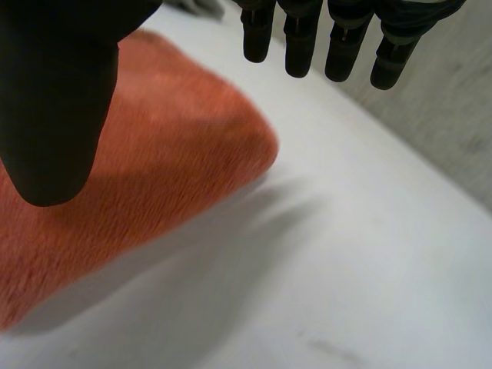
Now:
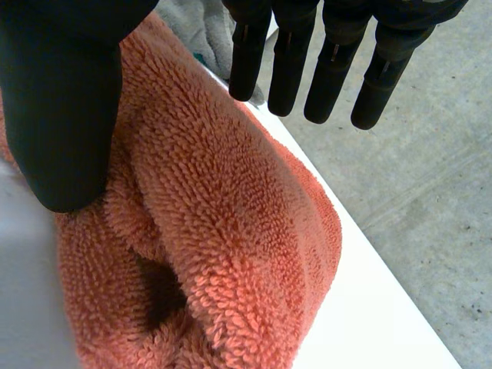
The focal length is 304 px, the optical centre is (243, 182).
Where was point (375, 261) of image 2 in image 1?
[371, 130]
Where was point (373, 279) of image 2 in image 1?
[363, 145]
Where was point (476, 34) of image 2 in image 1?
out of view
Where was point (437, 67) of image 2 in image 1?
out of view
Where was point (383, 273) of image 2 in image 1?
[380, 137]
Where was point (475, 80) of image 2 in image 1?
out of view
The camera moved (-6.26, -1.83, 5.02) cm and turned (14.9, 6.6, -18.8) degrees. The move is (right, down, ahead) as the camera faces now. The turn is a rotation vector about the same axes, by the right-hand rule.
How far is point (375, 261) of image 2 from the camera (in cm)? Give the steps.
Same point in image 1: (371, 130)
Lens distortion: small
Without the rotation = (371, 130) rotated by (-14.9, -6.6, 18.8) degrees = (329, 246)
Disparity in x = 329 − 375 = -46 px
Pixels from centre = 329 − 243 = 86 px
Depth = (focal length × move right − pixels from centre × move ahead) ÷ disparity = (304 × (-6.26) − 86 × 5.02) ÷ (-46) = (-1903.04 − 431.72) ÷ (-46) = -2334.76 ÷ (-46) = 50.8 cm
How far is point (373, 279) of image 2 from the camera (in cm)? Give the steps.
Same point in image 1: (363, 145)
Lens distortion: small
Without the rotation = (363, 145) rotated by (-14.9, -6.6, 18.8) degrees = (319, 257)
Disparity in x = 319 − 373 = -54 px
Pixels from centre = 319 − 243 = 76 px
Depth = (focal length × move right − pixels from centre × move ahead) ÷ disparity = (304 × (-6.26) − 76 × 5.02) ÷ (-54) = (-1903.04 − 381.52) ÷ (-54) = -2284.56 ÷ (-54) = 42.3 cm
